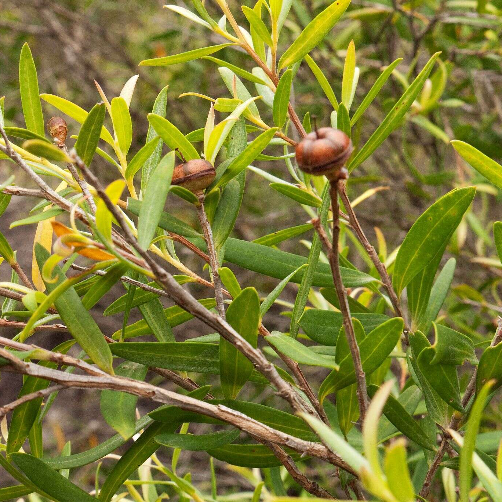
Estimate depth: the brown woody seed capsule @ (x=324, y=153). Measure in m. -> Somewhere near 0.205 meters.
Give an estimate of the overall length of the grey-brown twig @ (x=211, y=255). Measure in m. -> About 0.036 meters, I think.
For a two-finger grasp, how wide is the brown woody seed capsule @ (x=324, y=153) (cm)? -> 1.3 centimeters or so.
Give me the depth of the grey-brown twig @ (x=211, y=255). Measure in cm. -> Approximately 25.5 centimeters.
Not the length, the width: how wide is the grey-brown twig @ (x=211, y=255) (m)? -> 0.002 meters, roughly.
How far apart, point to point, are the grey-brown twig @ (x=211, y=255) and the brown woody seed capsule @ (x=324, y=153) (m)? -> 0.061 meters or so.
